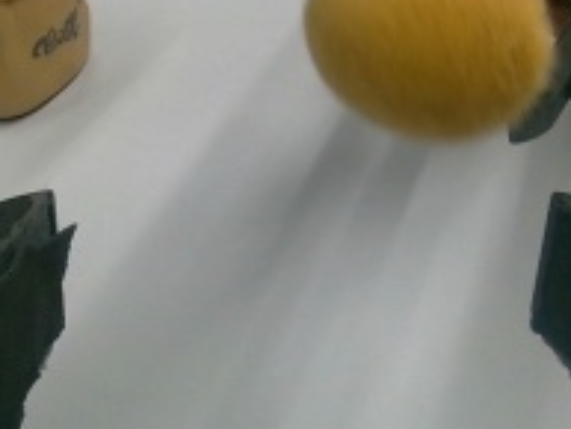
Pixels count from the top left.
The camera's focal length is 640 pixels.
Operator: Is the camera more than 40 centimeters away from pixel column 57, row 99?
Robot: no
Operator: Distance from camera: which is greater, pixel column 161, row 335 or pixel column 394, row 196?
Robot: pixel column 394, row 196
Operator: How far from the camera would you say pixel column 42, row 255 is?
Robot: around 8.7 centimeters
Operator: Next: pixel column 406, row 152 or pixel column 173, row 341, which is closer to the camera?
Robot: pixel column 173, row 341
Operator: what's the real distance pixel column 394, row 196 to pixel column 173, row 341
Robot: around 11.8 centimeters
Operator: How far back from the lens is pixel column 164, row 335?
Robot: around 22.9 centimeters
